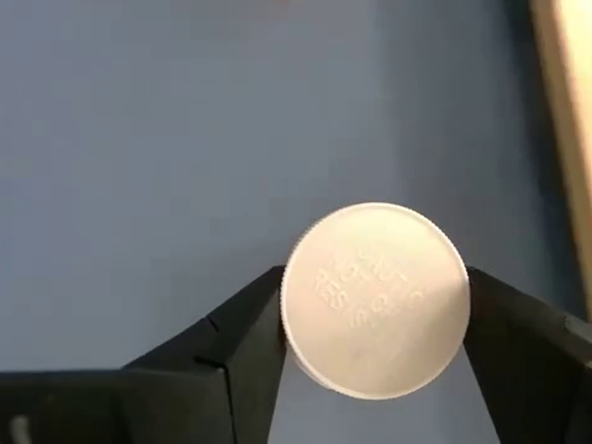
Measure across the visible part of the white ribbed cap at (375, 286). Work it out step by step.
True span ≈ 4.5 cm
Endpoints: (375, 202), (375, 398)
Apparent span = 398 - 202 = 196 px
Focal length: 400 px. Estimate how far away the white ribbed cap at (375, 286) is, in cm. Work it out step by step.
Depth = focal length × true span / apparent span = 400 × 4.5 / 196 = 9.2 cm
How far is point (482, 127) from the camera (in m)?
0.192
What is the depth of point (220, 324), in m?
0.071
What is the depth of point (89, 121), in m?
0.169
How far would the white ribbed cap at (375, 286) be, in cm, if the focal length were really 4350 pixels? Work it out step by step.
Depth = focal length × true span / apparent span = 4350 × 4.5 / 196 = 99.9 cm
